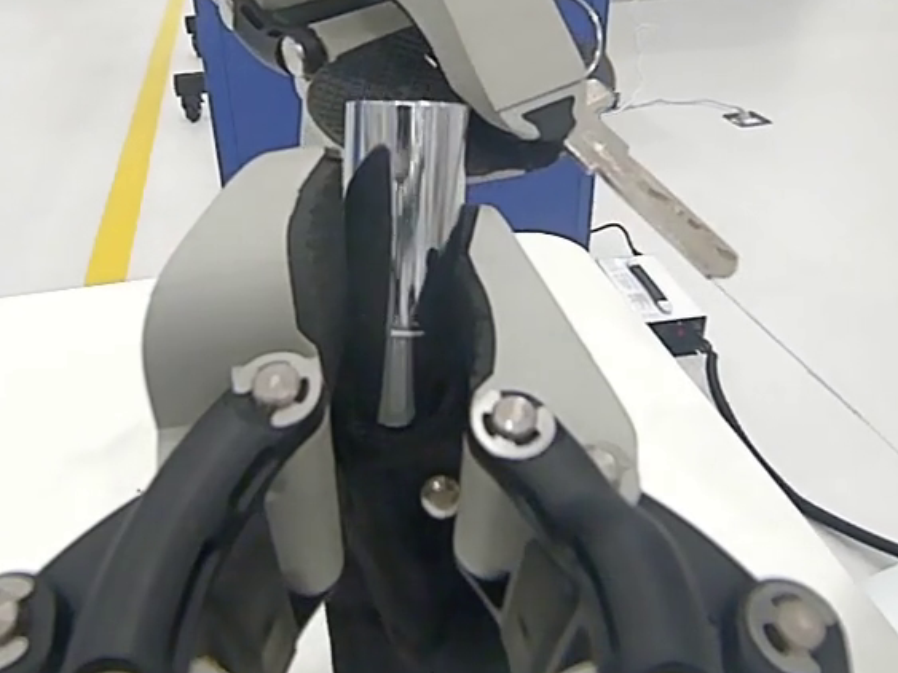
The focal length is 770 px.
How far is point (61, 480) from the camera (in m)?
0.433
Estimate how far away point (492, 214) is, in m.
0.124
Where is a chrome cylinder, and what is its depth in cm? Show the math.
Location: (402, 228)
Edge pixels: (398, 426), (406, 101)
Size in the image = sqrt((406 - 398)**2 + (426 - 101)**2) = 325 px
Physical size ~ 4.9 cm
Depth = focal length * physical size / size in the image = 770 * 4.9 / 325 = 11.6 cm
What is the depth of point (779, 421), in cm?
138.2
